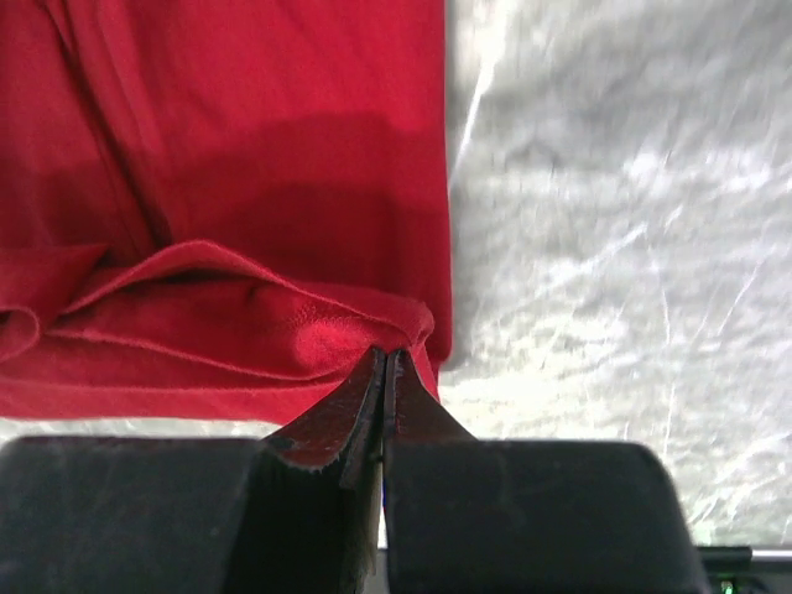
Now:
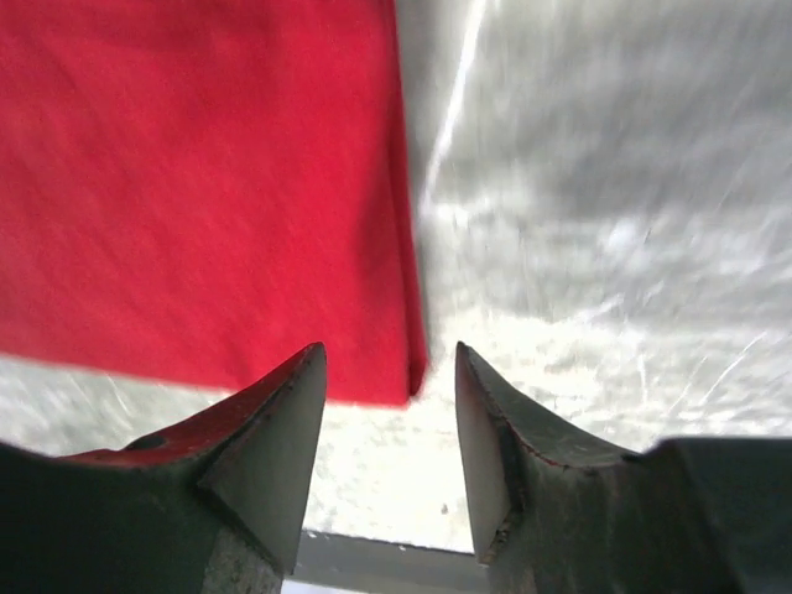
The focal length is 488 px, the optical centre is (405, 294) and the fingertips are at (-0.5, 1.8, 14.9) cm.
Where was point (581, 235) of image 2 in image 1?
[608, 163]
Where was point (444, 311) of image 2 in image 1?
[478, 257]
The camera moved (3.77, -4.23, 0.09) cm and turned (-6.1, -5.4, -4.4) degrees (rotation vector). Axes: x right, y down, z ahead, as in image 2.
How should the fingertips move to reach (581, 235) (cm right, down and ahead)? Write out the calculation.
Same point in image 1: (608, 163)
Lens distortion: small
With the camera's turn undone = (608, 163) rotated by (6.1, 5.4, 4.4) degrees = (685, 117)
Disparity in y = 117 - 235 = -118 px
Pixels from centre = 117 - 294 = -177 px
Depth = (focal length * move down - pixels from centre * move ahead) / disparity = (488 * (-4.23) - (-177) * 0.09) / (-118) = (-2064.24 - (-15.93)) / (-118) = -2048.31 / (-118) = 17.4 cm
Right of the camera = (x - centre x) * depth / focal length = (581 - 405) * 17.4 / 488 = 6.3 cm
Down from the camera = (y - centre y) * depth / focal length = (235 - 294) * 17.4 / 488 = -2.1 cm
Offset = (right, down, depth) - fingertips = (6.3, -2.1, 17.4) - (-0.5, 1.8, 14.9) = (6.8, -3.9, 2.5) cm
Would the fingertips close on that exact spot? no
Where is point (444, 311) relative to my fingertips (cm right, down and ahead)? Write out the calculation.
Same point in image 1: (478, 257)
Lens distortion: small
With the camera's turn undone = (478, 257) rotated by (6.1, 5.4, 4.4) degrees = (532, 211)
Disparity in y = 211 - 311 = -100 px
Pixels from centre = 211 - 294 = -83 px
Depth = (focal length * move down - pixels from centre * move ahead) / disparity = (488 * (-4.23) - (-83) * 0.09) / (-100) = (-2064.24 - (-7.47)) / (-100) = -2056.77 / (-100) = 20.6 cm
Right of the camera = (x - centre x) * depth / focal length = (444 - 405) * 20.6 / 488 = 1.6 cm
Down from the camera = (y - centre y) * depth / focal length = (311 - 294) * 20.6 / 488 = 0.7 cm
Offset = (right, down, depth) - fingertips = (1.6, 0.7, 20.6) - (-0.5, 1.8, 14.9) = (2.1, -1.1, 5.7) cm
Would the fingertips close on that exact spot? no
